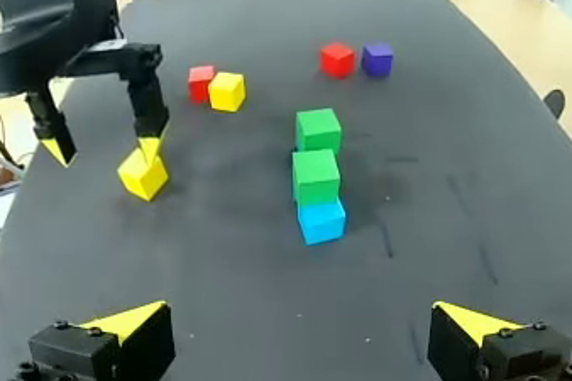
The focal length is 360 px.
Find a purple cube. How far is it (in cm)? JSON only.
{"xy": [376, 55], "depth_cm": 41.9}
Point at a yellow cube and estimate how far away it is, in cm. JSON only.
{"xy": [143, 173], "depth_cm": 28.3}
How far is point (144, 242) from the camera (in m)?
0.27
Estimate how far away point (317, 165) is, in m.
0.26
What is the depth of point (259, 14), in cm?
55.2
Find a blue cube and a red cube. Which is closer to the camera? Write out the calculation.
Blue cube: at (320, 220), depth ~ 26.3 cm
Red cube: at (339, 58), depth ~ 41.0 cm
Compare the depths: 26.3 < 41.0
Answer: blue cube
